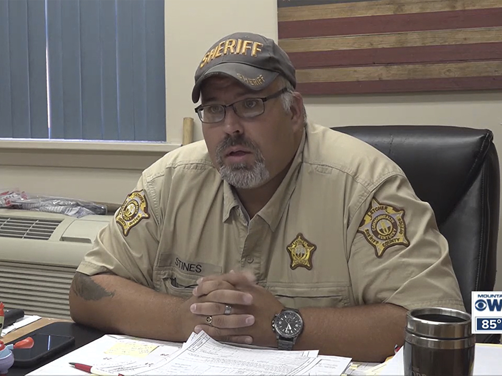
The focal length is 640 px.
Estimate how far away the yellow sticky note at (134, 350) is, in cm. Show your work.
Edges: (104, 353), (158, 346)
Real size across the view: about 10.2 cm
Size in pixels = sqrt((158 - 104)^2 + (353 - 346)^2) = 54 px
Distance from the camera = focal length * real size / size in pixels = 640 * 10.2 / 54 = 120.9 cm
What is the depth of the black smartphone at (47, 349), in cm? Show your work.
Edges: (13, 349), (72, 348)
Real size across the view: about 10.8 cm
Size in pixels = sqrt((72 - 13)^2 + (349 - 348)^2) = 59 px
Distance from the camera = focal length * real size / size in pixels = 640 * 10.8 / 59 = 117.2 cm
